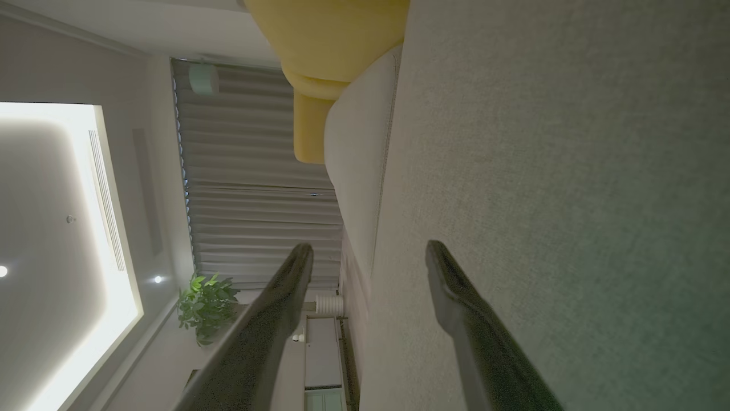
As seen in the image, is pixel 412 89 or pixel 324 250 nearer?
pixel 412 89

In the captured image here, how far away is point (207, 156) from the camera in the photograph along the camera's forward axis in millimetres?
3455

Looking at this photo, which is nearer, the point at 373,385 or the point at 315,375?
the point at 373,385

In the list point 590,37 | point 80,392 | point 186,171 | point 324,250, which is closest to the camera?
point 590,37

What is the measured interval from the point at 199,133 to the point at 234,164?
0.518 metres

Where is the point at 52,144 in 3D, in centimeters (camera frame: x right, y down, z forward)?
(-243.2, -65.4, 205.4)

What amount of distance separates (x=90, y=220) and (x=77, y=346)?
3.697 feet

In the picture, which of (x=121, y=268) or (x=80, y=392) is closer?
(x=80, y=392)

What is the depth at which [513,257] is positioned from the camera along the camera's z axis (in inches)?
5.54

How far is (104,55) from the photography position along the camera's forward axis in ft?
7.973

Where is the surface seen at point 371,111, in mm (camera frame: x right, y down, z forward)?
(13, -253, 606)

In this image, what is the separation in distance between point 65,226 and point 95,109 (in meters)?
1.055

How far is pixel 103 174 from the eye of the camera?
2548mm

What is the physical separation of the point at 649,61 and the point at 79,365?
3700 millimetres

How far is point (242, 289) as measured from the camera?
4.157 metres

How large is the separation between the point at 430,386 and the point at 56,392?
337.0cm

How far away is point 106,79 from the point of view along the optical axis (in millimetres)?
2492

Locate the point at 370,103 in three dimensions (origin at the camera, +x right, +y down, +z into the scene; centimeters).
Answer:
(1.1, -27.6, 61.7)

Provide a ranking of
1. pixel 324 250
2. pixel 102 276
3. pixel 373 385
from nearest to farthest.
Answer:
pixel 373 385, pixel 102 276, pixel 324 250

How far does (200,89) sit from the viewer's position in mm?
2715

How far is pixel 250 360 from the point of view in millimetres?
63

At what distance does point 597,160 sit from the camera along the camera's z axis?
0.102 metres
